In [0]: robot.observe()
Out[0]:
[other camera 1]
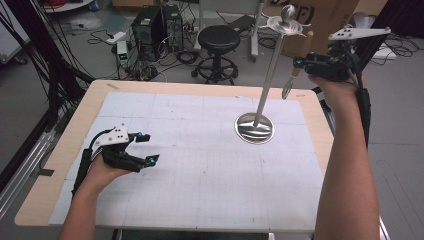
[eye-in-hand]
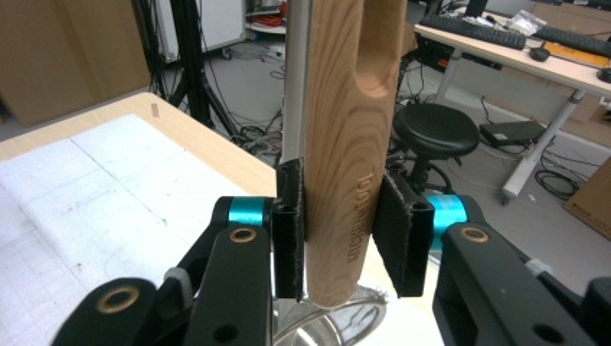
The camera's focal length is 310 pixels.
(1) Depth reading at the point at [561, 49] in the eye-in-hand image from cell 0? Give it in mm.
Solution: Maybe 1332 mm.
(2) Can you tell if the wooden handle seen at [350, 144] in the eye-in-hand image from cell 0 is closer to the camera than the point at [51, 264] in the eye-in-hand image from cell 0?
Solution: yes
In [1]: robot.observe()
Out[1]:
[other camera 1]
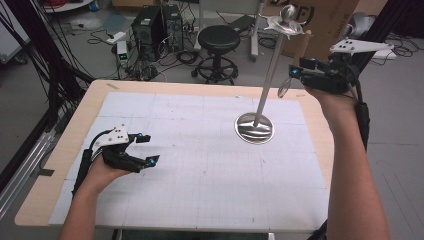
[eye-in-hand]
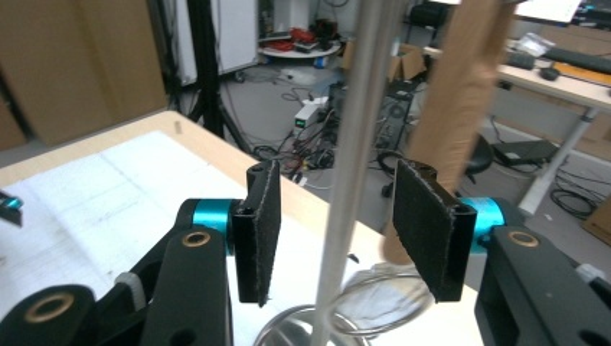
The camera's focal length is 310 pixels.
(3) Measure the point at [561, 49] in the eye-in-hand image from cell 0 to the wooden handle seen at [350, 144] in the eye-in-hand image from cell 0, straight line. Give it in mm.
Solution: Close to 1734 mm.
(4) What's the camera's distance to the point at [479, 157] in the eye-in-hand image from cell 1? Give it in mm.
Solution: Approximately 1102 mm.
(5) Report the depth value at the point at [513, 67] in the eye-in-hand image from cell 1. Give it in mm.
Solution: 1384 mm, roughly.
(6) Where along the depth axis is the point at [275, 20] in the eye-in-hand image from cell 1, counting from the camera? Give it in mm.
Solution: Somewhere near 3256 mm.
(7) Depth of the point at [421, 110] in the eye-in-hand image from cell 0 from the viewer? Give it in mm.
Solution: 1236 mm, roughly.
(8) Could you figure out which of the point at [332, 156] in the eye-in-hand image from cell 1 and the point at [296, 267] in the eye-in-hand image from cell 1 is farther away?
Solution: the point at [332, 156] in the eye-in-hand image from cell 1
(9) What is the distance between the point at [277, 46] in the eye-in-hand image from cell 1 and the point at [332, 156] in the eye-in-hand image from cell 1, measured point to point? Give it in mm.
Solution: Somewhere around 1693 mm.
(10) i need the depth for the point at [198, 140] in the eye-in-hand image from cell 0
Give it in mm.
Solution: Depth: 668 mm.
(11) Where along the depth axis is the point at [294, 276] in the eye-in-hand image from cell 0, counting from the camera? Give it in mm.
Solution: Estimated at 83 mm.
